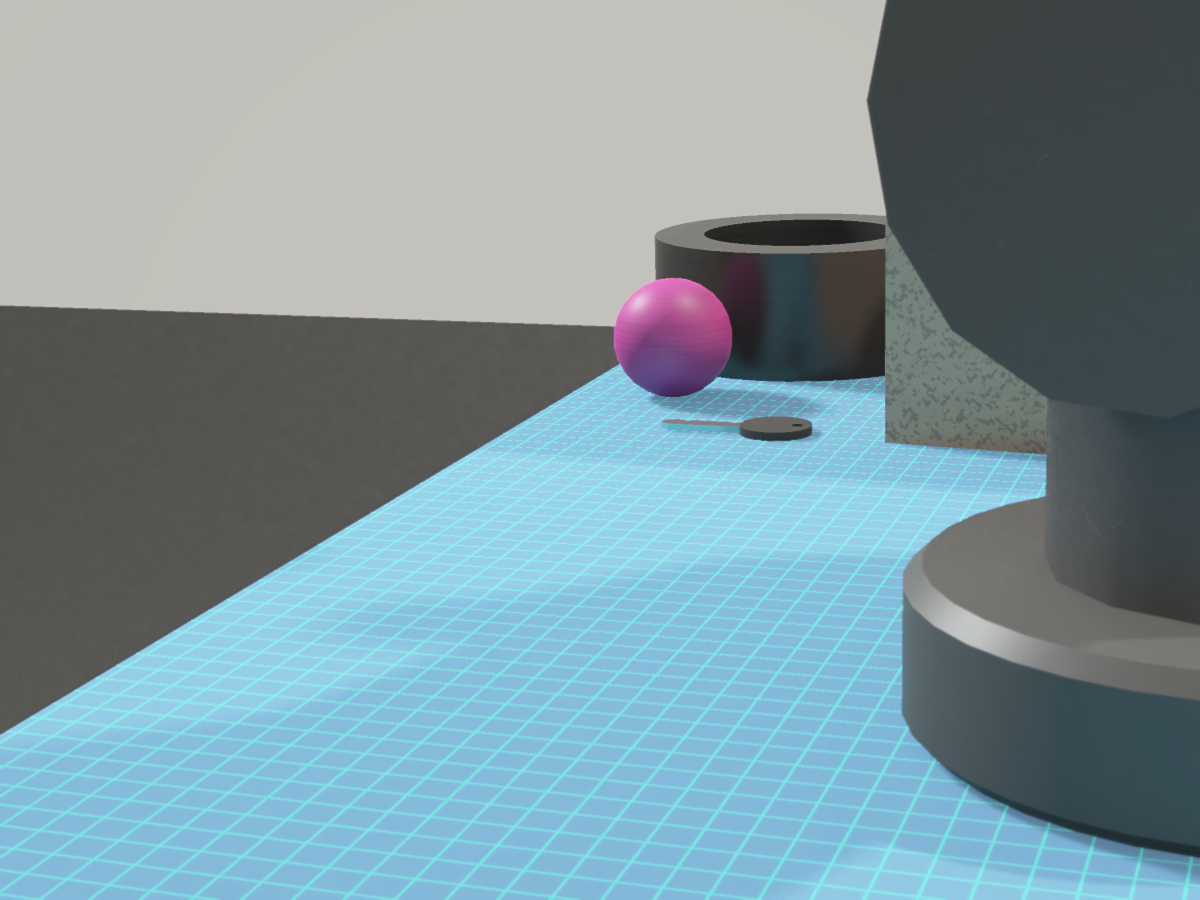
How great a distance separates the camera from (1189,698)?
0.364m

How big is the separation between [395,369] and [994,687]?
4.833 metres

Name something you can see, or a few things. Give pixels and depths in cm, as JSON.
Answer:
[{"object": "ball", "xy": [673, 337], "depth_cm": 73.8}, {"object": "key", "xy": [751, 427], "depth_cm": 69.8}]

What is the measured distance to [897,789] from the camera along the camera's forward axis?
16.03 inches

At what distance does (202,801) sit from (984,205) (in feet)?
0.617

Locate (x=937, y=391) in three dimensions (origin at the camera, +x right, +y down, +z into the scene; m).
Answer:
(0.108, -0.019, 0.674)

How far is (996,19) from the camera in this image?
1.228 ft

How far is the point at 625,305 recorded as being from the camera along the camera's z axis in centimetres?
75.4

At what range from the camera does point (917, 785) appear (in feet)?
1.341

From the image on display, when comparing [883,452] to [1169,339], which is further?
[883,452]

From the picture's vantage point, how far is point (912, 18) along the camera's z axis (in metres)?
0.387

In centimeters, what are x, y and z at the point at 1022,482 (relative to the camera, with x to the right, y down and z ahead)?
(12.7, 1.0, 63.1)

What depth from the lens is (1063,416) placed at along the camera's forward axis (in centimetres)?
40.9

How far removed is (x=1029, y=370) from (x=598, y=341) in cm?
509.4

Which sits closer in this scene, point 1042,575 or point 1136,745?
point 1136,745

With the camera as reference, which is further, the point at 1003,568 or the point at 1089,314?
the point at 1003,568

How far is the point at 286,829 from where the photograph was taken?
39.7 cm

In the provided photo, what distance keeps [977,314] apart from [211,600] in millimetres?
3076
